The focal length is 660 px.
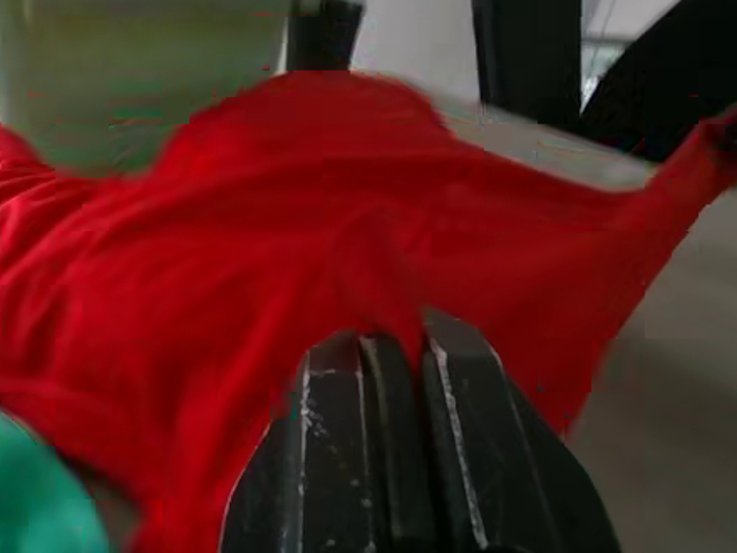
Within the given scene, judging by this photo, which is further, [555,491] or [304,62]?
[304,62]

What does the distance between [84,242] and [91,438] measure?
66 mm

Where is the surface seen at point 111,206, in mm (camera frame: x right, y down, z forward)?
(-92, -25, 230)

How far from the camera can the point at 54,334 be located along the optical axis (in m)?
0.203

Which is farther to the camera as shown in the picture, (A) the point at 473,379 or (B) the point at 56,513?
(B) the point at 56,513

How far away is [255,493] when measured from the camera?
0.202 ft

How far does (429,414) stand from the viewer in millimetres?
68

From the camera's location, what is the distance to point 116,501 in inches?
7.74

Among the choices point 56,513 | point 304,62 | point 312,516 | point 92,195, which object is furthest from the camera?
point 304,62

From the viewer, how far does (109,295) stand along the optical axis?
199mm

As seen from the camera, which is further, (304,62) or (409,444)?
(304,62)

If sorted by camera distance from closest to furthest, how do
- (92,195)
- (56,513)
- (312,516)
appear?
(312,516), (56,513), (92,195)

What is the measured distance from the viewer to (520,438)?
65 mm

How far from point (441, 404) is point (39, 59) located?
358 mm

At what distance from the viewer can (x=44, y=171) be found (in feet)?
0.898

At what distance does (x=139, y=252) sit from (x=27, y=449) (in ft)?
0.229

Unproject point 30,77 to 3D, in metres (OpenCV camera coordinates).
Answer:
(-0.183, -0.108, 0.349)

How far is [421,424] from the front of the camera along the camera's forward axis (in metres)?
0.069

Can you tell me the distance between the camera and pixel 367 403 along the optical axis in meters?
0.069

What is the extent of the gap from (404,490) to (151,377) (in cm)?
14.2

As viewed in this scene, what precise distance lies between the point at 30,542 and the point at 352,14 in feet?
1.734

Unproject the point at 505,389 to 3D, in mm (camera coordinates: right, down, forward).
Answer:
(14, 12, 71)
